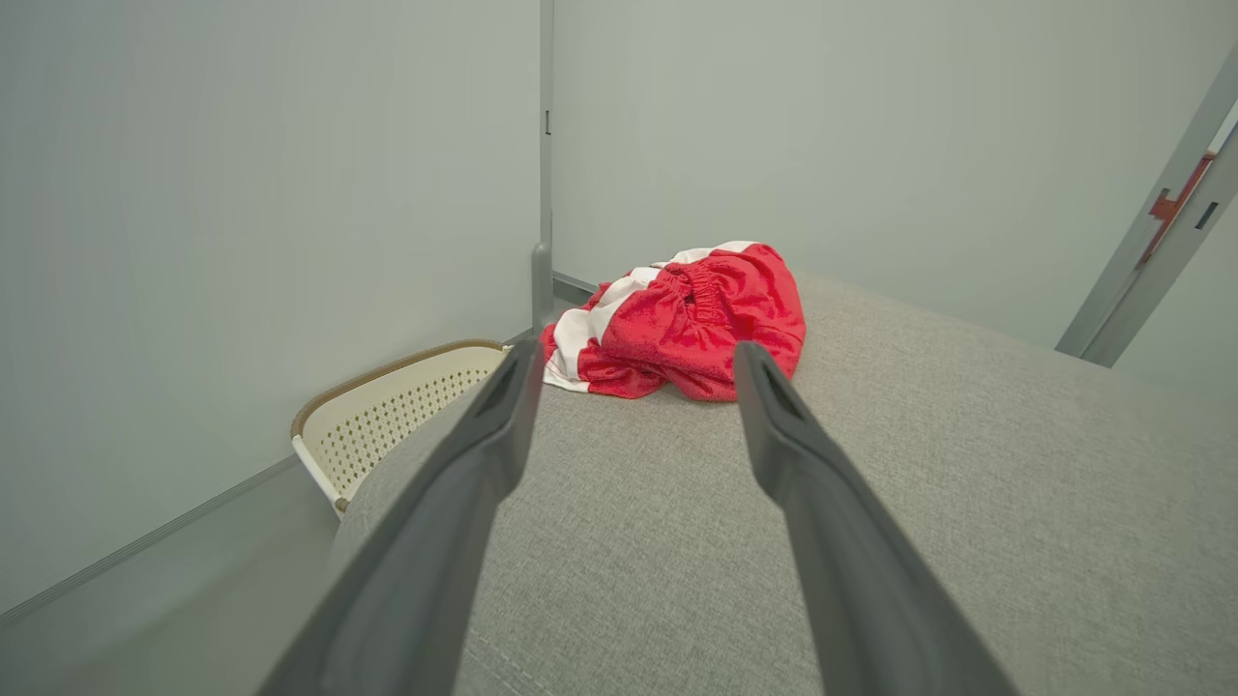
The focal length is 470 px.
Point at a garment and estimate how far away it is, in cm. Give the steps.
Position in the image: (655, 332)
Opposite edges: (657, 263), (681, 389)
Apparent span = sqrt((681 - 657)^2 + (389 - 263)^2) = 128 px
Real span: about 8.9 cm
Depth = focal length * real span / apparent span = 470 * 8.9 / 128 = 32.7 cm
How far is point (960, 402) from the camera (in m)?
0.333
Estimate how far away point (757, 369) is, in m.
0.096
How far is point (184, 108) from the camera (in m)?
0.391
